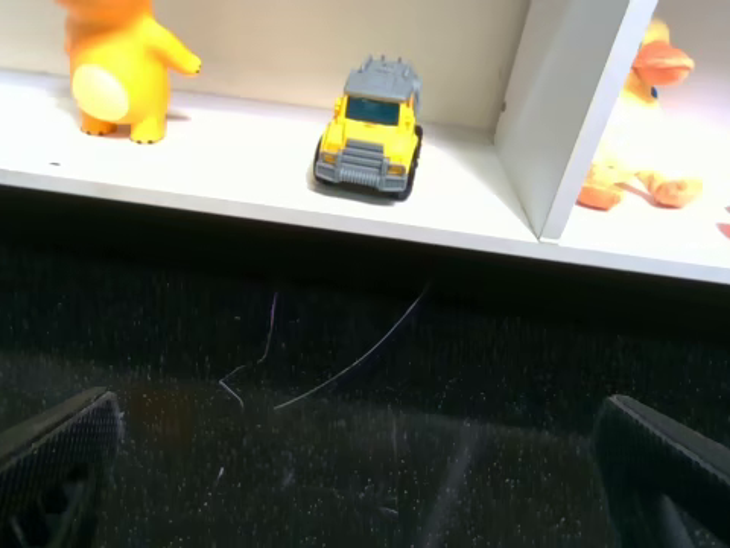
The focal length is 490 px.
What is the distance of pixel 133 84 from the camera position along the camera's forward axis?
31.7cm

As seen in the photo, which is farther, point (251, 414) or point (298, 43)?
point (298, 43)

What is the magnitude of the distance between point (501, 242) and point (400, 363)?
0.103 m

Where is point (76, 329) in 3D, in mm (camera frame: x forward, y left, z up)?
(315, 193, -37)

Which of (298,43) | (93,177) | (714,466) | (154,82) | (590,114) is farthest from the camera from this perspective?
(298,43)

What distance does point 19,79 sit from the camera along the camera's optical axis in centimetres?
42.5

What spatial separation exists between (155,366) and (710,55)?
0.448 meters

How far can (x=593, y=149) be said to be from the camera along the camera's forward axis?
0.280 metres

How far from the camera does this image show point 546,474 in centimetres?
28.1

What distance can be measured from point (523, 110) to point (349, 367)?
0.226m

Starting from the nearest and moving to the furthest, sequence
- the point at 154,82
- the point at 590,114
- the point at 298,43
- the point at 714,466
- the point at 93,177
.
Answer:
the point at 714,466 → the point at 590,114 → the point at 93,177 → the point at 154,82 → the point at 298,43

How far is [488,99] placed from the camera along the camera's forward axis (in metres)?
0.451

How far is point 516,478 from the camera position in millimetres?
275

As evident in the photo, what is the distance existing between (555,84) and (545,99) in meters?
0.015

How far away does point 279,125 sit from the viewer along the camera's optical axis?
0.408 m

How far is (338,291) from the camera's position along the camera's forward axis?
39.2 centimetres

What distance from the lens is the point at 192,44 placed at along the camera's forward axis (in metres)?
0.432

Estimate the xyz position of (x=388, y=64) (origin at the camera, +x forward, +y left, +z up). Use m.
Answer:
(0.309, -0.014, 0.131)

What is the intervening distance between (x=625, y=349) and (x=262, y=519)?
0.296 metres

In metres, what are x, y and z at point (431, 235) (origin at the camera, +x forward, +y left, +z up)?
(0.303, -0.040, 0.023)

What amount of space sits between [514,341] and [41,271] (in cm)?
36.2

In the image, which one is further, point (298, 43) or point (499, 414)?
point (298, 43)
